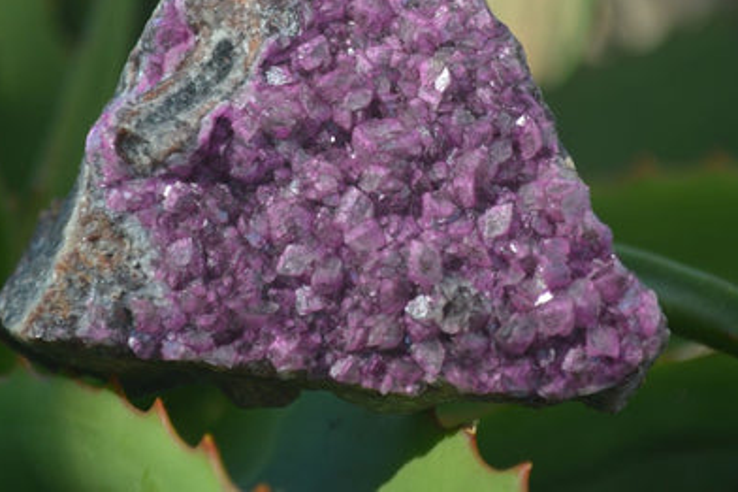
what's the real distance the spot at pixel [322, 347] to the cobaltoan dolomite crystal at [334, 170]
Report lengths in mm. 16 millimeters
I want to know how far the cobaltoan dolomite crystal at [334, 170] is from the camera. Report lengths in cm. 17.9 centimeters
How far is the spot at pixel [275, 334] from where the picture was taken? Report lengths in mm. 178 millimeters
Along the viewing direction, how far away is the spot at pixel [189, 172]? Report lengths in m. 0.179 meters
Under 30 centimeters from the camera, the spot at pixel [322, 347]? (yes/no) yes
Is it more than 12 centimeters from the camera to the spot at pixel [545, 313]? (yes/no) yes
